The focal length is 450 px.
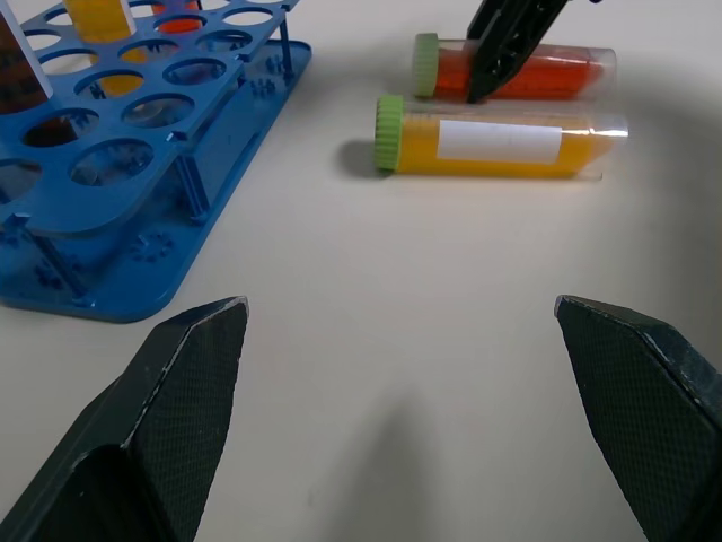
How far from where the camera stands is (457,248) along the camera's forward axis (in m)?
0.187

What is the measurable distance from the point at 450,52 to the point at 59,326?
234mm

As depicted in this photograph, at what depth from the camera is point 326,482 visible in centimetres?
12.4

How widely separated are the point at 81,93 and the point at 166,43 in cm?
5.3

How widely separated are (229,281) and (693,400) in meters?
0.152

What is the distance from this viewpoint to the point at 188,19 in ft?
0.821

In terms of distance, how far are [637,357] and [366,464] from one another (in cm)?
8.2

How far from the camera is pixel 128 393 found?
0.062m

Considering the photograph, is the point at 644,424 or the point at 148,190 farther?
the point at 148,190

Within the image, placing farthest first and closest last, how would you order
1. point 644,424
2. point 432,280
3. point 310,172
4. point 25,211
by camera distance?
point 310,172, point 432,280, point 25,211, point 644,424

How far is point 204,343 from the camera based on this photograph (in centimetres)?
7.8

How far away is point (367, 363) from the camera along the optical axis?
0.490ft

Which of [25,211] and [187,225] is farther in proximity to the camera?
[187,225]

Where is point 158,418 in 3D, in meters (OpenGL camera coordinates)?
(-0.028, -0.020, -0.061)

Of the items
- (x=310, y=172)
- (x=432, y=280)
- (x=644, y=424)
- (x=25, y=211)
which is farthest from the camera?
(x=310, y=172)

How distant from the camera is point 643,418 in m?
0.070

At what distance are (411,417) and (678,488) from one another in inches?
3.18

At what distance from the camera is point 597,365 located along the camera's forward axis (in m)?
0.084

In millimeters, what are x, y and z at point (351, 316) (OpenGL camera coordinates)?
(-4, -16, -162)

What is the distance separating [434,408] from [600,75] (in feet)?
0.763

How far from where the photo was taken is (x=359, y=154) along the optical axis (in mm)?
233

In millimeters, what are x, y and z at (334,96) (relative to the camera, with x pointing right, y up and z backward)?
(-17, 108, -275)

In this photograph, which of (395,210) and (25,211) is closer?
(25,211)
